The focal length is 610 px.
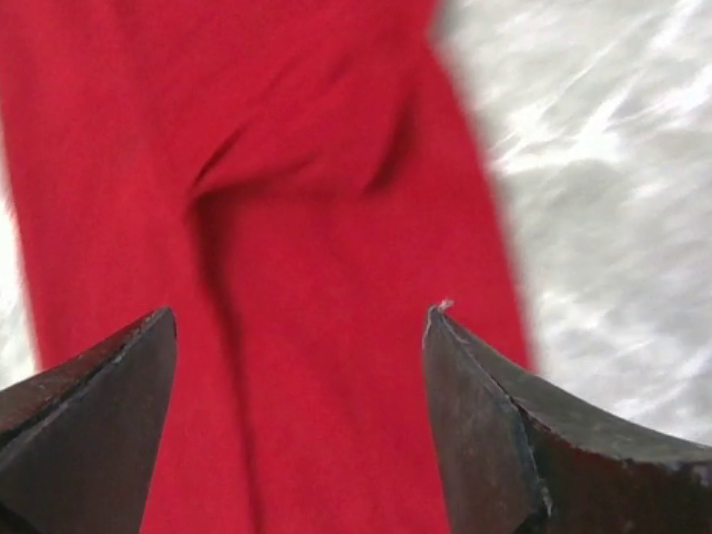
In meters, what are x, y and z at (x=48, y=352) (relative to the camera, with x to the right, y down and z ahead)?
(-0.174, 0.048, 0.331)

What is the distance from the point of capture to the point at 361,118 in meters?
0.283

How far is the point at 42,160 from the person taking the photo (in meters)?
0.314

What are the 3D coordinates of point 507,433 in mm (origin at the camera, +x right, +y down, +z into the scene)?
(20, 23, 84)

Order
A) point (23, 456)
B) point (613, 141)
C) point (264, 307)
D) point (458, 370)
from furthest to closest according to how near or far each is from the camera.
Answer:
point (264, 307)
point (613, 141)
point (458, 370)
point (23, 456)

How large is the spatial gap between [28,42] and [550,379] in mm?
325

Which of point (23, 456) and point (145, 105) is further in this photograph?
point (145, 105)

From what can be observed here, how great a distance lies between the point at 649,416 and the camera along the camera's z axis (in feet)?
0.972

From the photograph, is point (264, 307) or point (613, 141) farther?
point (264, 307)

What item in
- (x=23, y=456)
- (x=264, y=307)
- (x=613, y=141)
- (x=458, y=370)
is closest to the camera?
(x=23, y=456)

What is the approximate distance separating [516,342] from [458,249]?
0.054 m

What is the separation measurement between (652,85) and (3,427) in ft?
0.961

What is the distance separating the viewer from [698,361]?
0.954 ft

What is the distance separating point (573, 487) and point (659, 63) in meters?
0.271

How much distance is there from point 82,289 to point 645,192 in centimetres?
29.1

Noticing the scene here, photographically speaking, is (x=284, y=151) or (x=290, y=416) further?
(x=290, y=416)

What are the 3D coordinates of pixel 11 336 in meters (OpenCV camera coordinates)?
(-0.202, 0.041, 0.341)

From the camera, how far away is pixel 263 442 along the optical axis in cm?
32.3

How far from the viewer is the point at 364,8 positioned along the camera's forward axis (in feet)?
0.953

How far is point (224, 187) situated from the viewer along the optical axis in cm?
29.9

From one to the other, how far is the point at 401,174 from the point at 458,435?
19.8 centimetres

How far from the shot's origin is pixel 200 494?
329mm

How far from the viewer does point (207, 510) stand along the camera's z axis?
12.96 inches
